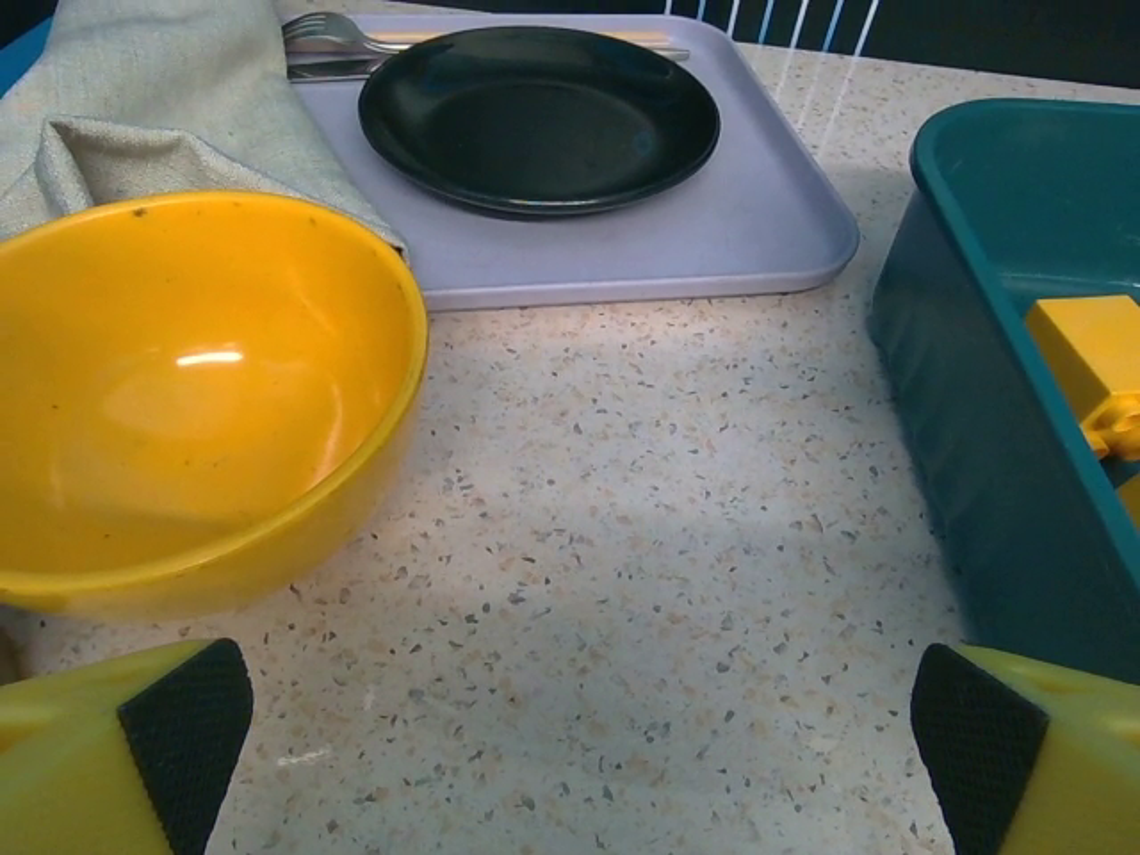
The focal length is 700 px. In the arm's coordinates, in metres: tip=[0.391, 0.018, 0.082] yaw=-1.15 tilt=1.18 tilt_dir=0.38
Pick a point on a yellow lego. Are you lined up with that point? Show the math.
Yellow lego: pixel (1087, 337)
Spot straight below the gripper: (552, 802)
Gap right in the image: about 0.149 m
Gap up in the image: about 0.116 m
Image right, in the arm's axes = (cos(yaw), sin(yaw)) = (cos(-1.15), sin(-1.15)) = (0.408, -0.913)
Image up, in the arm's axes = (-sin(yaw), cos(yaw)) = (0.913, 0.408)
Move = gap right * image right + gap up * image up = 0.149 * (0.408, -0.913) + 0.116 * (0.913, 0.408) = (0.167, -0.089) m
Target = tip + move = (0.391, 0.018) + (0.167, -0.089) = (0.558, -0.071) m
Length of the move = sqrt(0.167^2 + (-0.089)^2) = 0.189 m
Lined up (within 0.02 m)? 0.189 >= 0.02, so no
